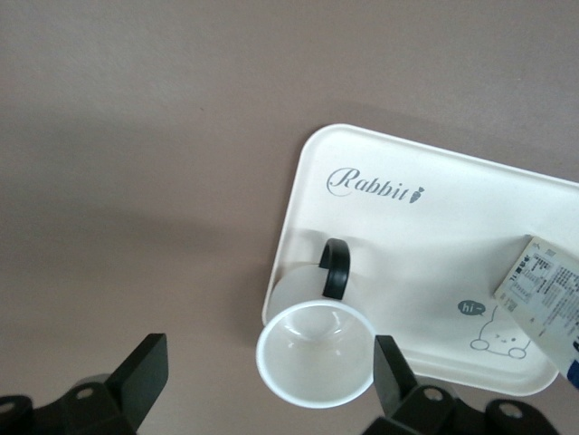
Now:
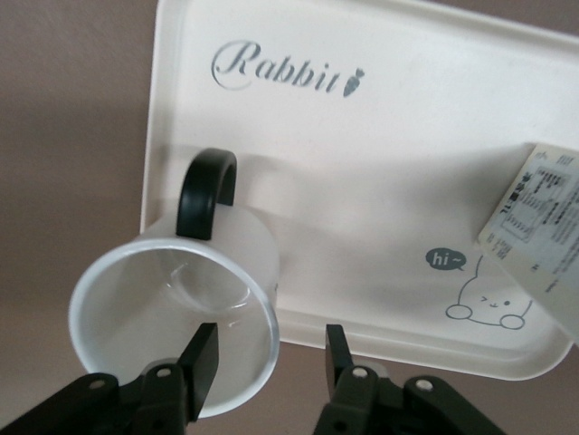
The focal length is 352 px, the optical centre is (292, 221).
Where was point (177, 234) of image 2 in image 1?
[323, 296]
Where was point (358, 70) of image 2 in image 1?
[420, 187]
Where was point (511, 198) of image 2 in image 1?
[517, 271]
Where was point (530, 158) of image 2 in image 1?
[529, 245]
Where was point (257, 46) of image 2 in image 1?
[357, 171]
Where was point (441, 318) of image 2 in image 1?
[467, 348]
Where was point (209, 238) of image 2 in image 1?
[341, 298]
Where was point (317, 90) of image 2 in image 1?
[393, 198]
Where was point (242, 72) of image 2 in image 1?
[346, 186]
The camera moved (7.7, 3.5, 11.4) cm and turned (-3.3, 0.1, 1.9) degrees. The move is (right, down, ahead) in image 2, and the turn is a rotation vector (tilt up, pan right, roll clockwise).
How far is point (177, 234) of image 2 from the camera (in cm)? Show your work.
Match in image 1: (323, 296)
Lens distortion: small
With the camera's turn undone = (323, 296) rotated by (3.3, -0.1, -1.9) degrees = (324, 274)
Disparity in x = 324 - 177 = 147 px
Pixels from centre = 324 - 292 = 32 px
Depth = (focal length * move right - pixels from centre * move ahead) / disparity = (352 * 7.7 - 32 * 11.4) / 147 = (2710.4 - 364.8) / 147 = 2345.6 / 147 = 16.0 cm
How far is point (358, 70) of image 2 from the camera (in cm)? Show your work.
Match in image 1: (420, 187)
Lens distortion: small
With the camera's turn undone = (420, 187) rotated by (3.3, -0.1, -1.9) degrees = (419, 162)
Disparity in y = 162 - 70 = 92 px
Pixels from centre = 162 - 221 = -59 px
Depth = (focal length * move down - pixels from centre * move ahead) / disparity = (352 * 3.5 - (-59) * 11.4) / 92 = (1232 - (-672.6)) / 92 = 1904.6 / 92 = 20.7 cm
